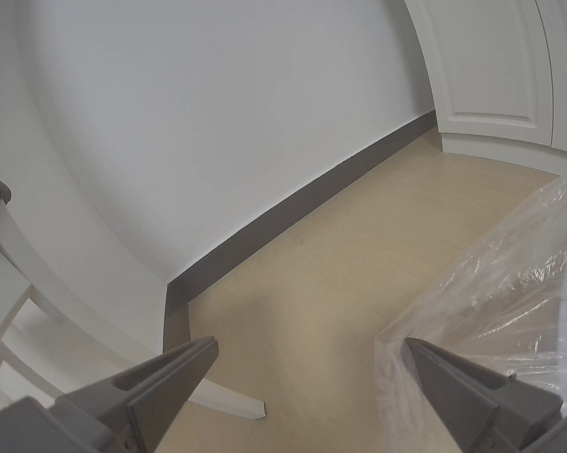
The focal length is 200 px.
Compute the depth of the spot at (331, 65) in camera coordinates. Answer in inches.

22.5 inches

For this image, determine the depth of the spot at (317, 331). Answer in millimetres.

346 millimetres

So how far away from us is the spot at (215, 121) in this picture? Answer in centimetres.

50.6 centimetres

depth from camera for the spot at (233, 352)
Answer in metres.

0.388 metres

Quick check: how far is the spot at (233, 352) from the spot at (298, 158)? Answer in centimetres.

57.0 centimetres

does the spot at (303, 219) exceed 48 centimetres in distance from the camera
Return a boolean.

True

